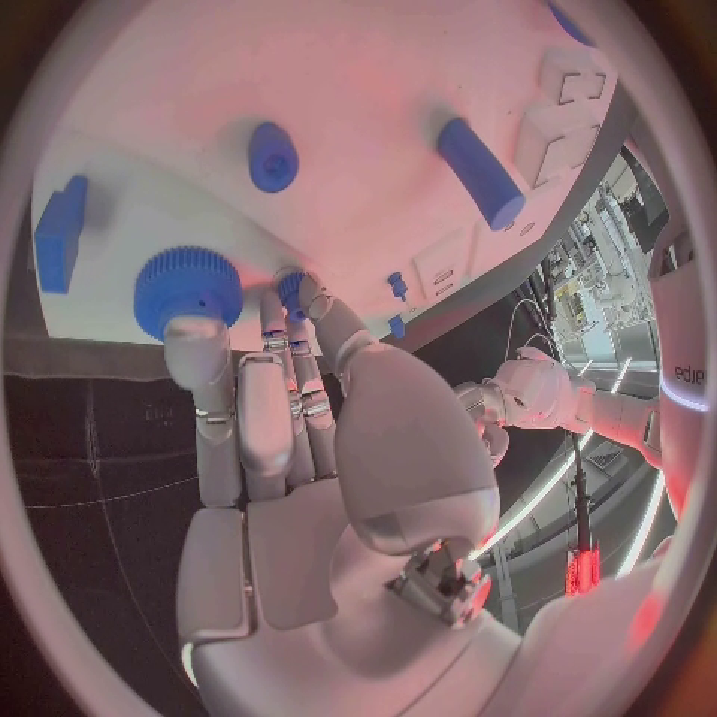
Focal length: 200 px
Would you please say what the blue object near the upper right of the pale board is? It is a blue cylinder that looks like a peg.
What's the distance to the surface at (511,250) from the camera position in mm? 216 millimetres
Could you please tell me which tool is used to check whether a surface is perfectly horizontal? A spirit level
Need to know the nearer one: the round peg @ (272,157) or the surface at (368,196). the round peg @ (272,157)
How far does the camera sit from the long cylinder @ (480,171) in mm? 53 millimetres
Which is further into the scene, the surface at (414,262) or the blue ribbed knob @ (188,289)? the surface at (414,262)
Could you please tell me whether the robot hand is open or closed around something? The thumb and a finger are closed around a small blue ribbed part.
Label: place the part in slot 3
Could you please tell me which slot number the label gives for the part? The label says the part goes in slot 3.
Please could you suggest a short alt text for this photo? Robot hand handling blue parts on a pale board
